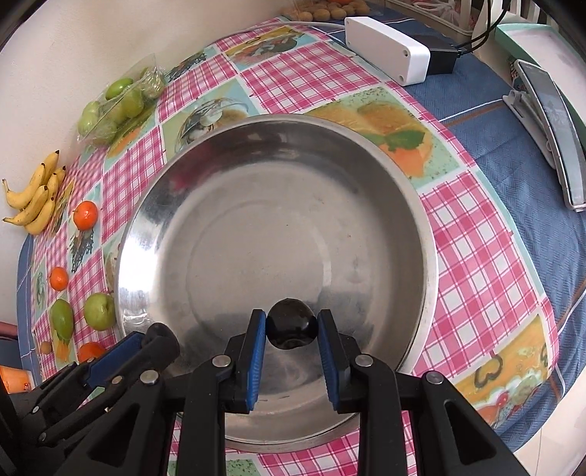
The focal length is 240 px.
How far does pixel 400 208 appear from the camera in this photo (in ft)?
0.419

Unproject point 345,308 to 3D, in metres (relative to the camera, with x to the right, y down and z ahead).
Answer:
(0.034, 0.044, 0.144)

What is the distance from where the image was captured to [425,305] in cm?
10.3

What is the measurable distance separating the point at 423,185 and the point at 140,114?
409 millimetres

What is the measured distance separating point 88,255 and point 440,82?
1.575ft

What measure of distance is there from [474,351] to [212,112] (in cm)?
33.2

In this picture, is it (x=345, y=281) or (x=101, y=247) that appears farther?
(x=101, y=247)

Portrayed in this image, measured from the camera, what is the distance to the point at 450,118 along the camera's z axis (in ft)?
0.546

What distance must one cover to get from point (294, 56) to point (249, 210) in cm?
22.0

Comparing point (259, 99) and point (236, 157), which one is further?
point (259, 99)

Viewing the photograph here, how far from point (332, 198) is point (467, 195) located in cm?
10.9

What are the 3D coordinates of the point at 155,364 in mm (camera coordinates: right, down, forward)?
(-80, 72, 106)

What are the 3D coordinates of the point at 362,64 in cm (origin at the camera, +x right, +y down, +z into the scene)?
(8.0, -20.1, 21.0)

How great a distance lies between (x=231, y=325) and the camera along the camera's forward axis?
0.159m

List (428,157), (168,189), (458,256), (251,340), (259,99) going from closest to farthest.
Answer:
(251,340) → (458,256) → (428,157) → (168,189) → (259,99)

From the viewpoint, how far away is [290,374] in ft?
0.454

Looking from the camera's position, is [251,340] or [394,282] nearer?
[251,340]

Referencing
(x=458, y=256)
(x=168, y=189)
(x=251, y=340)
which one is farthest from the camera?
(x=168, y=189)

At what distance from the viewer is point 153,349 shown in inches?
4.40

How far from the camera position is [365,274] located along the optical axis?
14.7 cm

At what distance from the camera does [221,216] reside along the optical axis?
0.615 feet

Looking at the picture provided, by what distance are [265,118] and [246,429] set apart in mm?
219

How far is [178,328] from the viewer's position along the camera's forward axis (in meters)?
0.167
